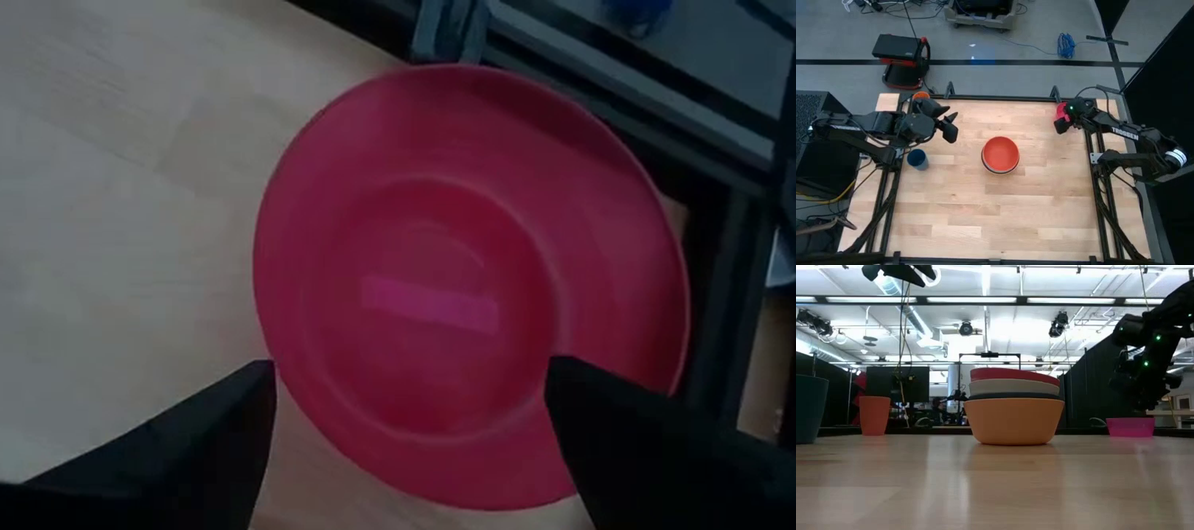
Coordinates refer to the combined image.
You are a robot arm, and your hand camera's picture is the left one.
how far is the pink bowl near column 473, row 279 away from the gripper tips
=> 7.3 centimeters
